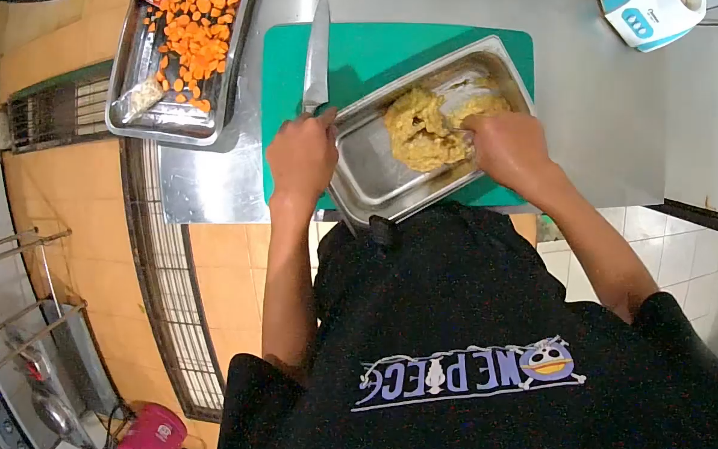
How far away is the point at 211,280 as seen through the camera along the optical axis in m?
1.45

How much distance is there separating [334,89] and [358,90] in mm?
39

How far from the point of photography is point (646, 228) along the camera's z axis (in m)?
1.34

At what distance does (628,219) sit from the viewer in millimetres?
1341

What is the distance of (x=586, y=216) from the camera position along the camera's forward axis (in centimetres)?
35.3

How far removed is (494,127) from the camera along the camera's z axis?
415 mm

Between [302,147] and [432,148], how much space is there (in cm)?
21.9

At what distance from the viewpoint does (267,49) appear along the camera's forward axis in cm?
53.2

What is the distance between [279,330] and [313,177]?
18.4cm

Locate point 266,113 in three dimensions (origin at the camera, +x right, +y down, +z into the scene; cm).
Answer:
(-15.2, -17.2, 55.9)

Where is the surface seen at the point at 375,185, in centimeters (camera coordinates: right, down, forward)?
(2.6, -6.1, 58.5)

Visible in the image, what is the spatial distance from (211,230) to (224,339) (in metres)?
0.47

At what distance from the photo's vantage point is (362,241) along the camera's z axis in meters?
0.49

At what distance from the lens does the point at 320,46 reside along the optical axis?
0.54 m

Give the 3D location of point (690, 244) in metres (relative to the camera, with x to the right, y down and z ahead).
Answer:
(1.642, 0.158, 1.300)

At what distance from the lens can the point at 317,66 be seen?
21.31 inches

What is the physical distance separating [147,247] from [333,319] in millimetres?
1405
